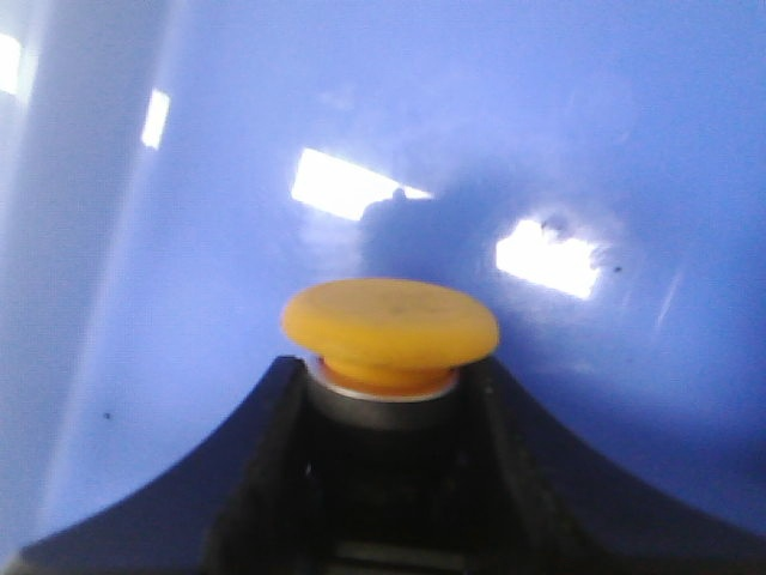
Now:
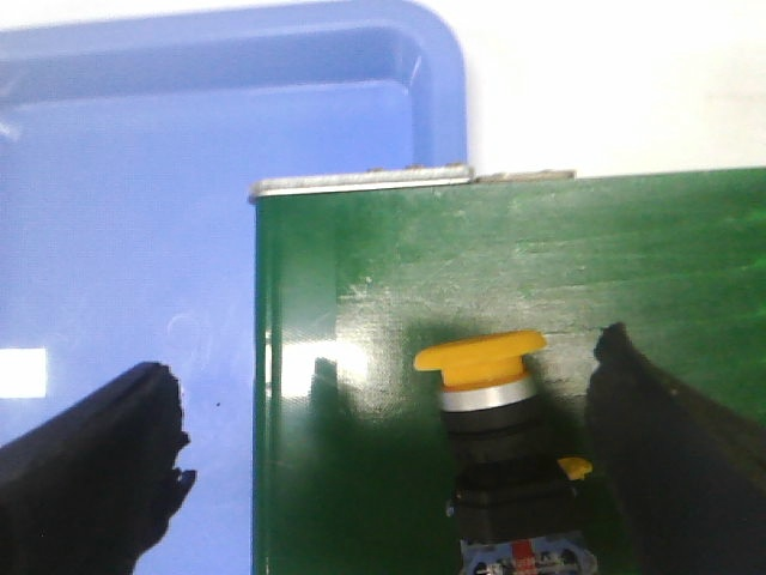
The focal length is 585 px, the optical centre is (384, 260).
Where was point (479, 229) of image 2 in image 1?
out of view
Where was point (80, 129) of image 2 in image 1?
out of view
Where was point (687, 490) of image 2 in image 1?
on the gripper
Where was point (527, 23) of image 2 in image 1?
out of view
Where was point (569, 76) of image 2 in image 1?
out of view
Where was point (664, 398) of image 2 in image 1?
on the gripper
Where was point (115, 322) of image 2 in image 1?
[451, 63]
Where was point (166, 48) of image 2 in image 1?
out of view
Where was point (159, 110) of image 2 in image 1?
out of view
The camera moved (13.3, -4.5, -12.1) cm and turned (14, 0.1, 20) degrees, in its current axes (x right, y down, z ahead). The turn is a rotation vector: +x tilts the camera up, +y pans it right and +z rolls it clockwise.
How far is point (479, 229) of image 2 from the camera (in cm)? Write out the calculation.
Same point in image 1: out of view, so can't triangulate
Depth by eye ≈ 20.1 cm
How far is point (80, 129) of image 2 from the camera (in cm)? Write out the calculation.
Same point in image 1: out of view, so can't triangulate
Depth by eye ≈ 29.5 cm
